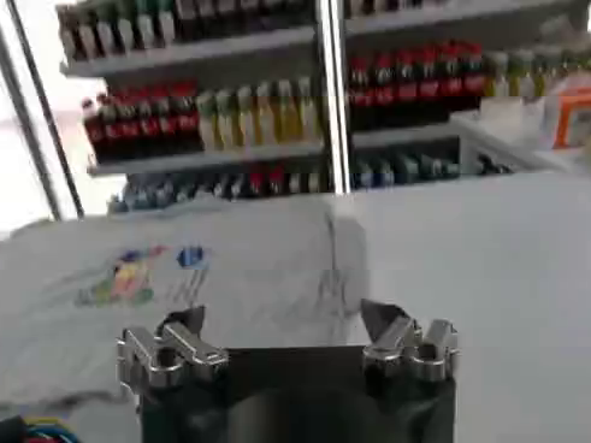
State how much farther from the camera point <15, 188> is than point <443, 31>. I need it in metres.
1.00

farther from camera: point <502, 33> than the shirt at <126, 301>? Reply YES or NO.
YES.

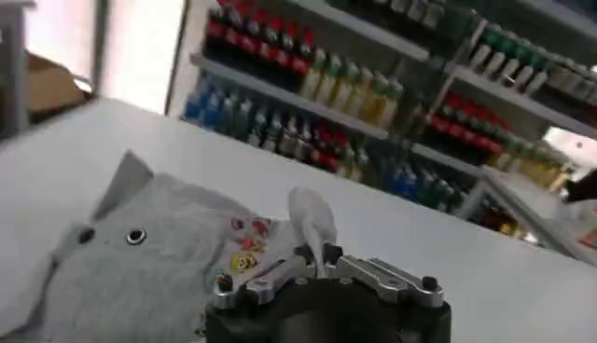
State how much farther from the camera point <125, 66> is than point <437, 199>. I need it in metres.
0.30

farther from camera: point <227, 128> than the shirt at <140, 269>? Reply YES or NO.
YES.

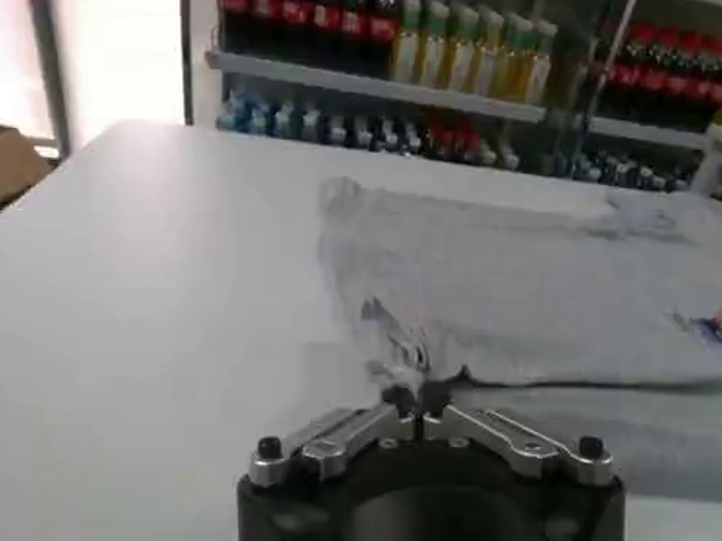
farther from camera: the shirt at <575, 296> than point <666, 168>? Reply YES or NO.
NO.

